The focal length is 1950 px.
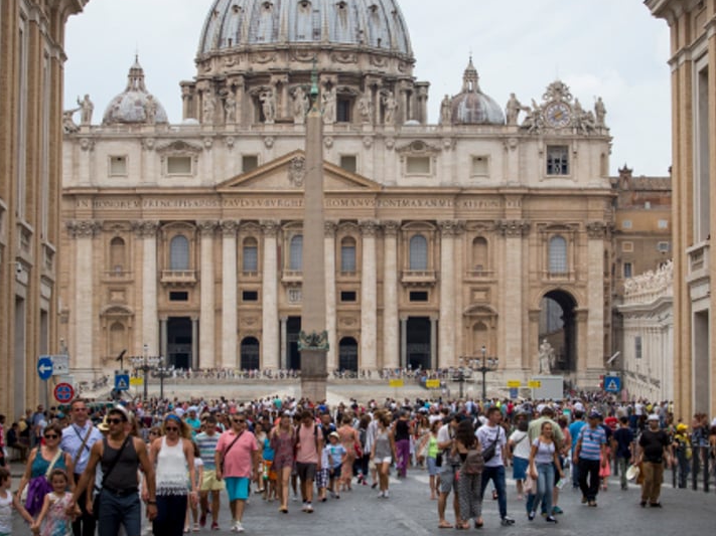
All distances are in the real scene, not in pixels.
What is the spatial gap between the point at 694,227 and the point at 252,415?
1101 cm

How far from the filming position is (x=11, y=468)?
1348 inches

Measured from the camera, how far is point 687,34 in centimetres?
4342

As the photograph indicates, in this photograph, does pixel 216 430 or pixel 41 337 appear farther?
pixel 41 337

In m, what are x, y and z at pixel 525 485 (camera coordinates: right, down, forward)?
(2.63, 3.43, 30.78)

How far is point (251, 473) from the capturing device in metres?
23.9

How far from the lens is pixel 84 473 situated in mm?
16898

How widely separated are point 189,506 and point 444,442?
12.6 feet

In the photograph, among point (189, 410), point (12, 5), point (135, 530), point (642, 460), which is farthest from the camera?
point (189, 410)

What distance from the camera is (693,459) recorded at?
3379 centimetres

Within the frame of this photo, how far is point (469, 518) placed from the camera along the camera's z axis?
23601 mm

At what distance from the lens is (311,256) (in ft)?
204

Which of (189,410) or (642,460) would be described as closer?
(642,460)

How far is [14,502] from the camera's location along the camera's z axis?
55.1 feet

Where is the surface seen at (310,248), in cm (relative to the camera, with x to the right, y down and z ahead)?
(-151, -61, 6199)

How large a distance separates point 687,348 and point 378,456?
513 inches

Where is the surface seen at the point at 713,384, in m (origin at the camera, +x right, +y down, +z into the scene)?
(7.43, 2.44, 40.76)

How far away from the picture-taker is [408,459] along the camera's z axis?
41.7 metres

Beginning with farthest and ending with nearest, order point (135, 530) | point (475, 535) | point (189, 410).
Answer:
point (189, 410) → point (475, 535) → point (135, 530)

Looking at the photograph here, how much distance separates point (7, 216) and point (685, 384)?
1586cm

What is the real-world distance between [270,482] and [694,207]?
49.8ft

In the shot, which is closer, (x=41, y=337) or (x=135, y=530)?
(x=135, y=530)

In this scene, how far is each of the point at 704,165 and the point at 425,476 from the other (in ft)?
29.9
